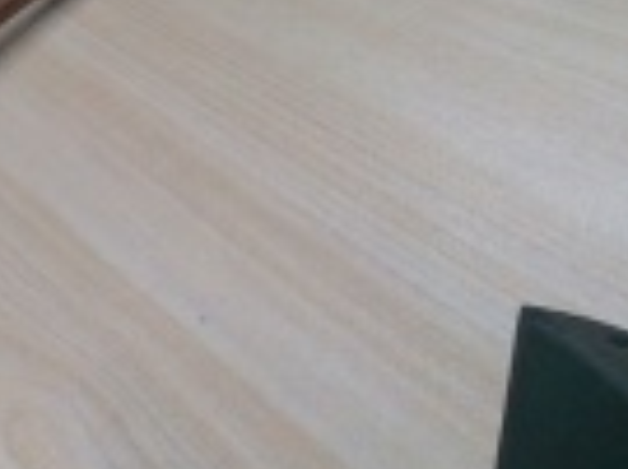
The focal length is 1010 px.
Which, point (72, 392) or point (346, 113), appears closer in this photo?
point (72, 392)

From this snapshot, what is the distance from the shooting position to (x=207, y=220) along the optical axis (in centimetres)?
19.9

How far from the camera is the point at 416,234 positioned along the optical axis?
0.606 feet

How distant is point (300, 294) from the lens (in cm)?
18.3

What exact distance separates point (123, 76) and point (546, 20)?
9.1 cm

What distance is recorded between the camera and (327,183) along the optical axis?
0.197 metres

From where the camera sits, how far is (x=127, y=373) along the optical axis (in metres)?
0.181

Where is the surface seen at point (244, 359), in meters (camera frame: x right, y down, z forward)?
(-0.013, 0.022, 0.177)

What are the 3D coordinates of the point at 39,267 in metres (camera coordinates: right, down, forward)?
(-0.057, 0.007, 0.203)

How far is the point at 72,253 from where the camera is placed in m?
0.203

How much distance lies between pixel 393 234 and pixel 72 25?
0.368 ft

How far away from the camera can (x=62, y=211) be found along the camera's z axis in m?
0.212

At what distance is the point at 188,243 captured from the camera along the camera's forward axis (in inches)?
7.73

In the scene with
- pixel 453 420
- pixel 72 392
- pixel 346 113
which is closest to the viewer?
pixel 453 420

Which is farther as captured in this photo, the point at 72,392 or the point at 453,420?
the point at 72,392

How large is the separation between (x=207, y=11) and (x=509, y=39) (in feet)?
0.232

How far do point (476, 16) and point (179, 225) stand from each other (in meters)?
0.073

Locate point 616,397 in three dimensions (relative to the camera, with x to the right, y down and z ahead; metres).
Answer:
(0.024, 0.013, 0.087)

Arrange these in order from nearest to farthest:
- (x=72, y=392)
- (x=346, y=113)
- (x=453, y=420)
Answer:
(x=453, y=420), (x=72, y=392), (x=346, y=113)

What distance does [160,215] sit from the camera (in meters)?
0.203

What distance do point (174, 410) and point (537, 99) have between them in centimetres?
8.7

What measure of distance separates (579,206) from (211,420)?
0.071 meters
